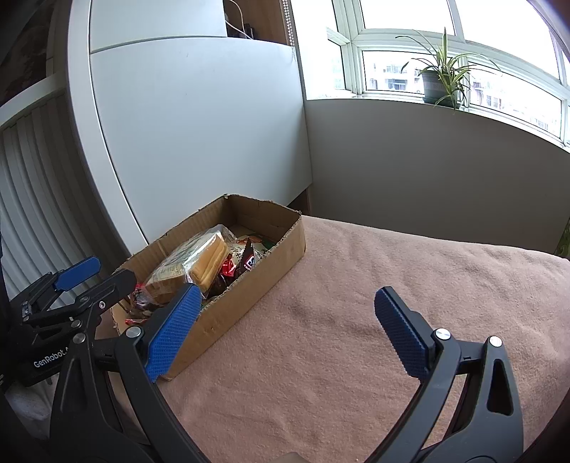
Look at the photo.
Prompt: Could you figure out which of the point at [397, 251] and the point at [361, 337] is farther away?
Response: the point at [397, 251]

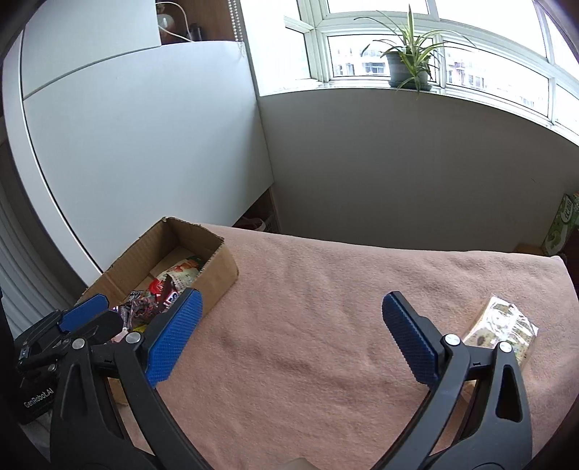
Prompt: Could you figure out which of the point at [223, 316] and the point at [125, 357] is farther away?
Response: the point at [223, 316]

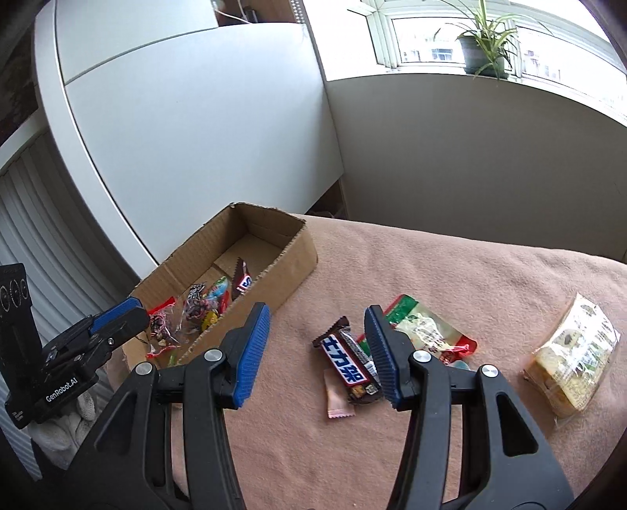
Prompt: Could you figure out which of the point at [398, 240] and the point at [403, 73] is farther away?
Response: the point at [403, 73]

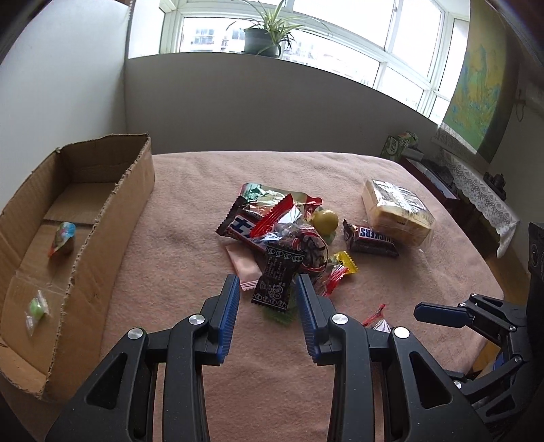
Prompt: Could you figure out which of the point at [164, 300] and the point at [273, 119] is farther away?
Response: the point at [273, 119]

